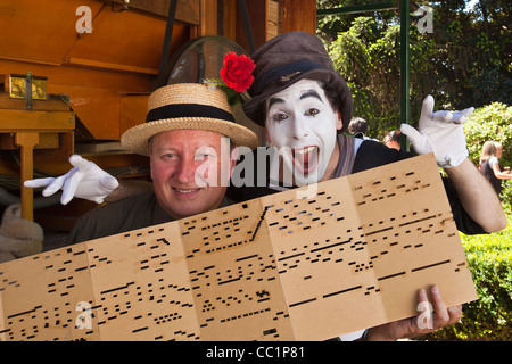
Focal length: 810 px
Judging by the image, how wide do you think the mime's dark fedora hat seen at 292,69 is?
~0.7 feet

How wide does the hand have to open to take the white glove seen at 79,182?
~0.3 feet

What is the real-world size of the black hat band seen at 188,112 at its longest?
~0.6 feet

